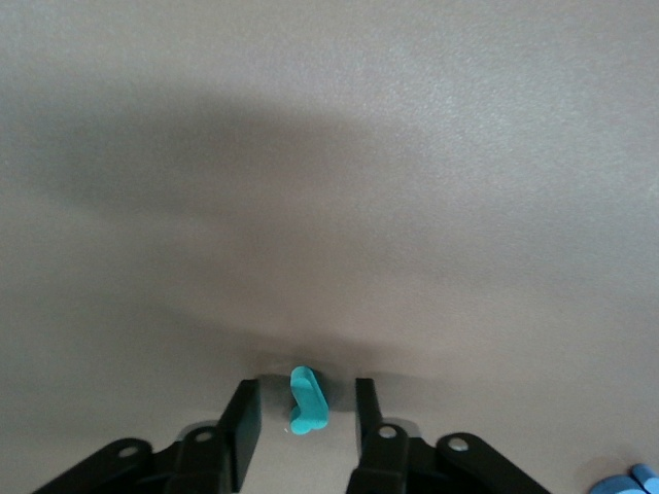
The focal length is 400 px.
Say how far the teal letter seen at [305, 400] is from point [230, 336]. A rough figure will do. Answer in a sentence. The distance from the teal letter seen at [305, 400] to point [230, 336] is 4 centimetres.
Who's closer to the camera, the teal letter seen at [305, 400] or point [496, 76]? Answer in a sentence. Measured from the camera, the closer of the teal letter seen at [305, 400] and point [496, 76] is point [496, 76].
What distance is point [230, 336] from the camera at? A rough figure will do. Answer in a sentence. Point [230, 336] has a depth from the camera of 16 centimetres.
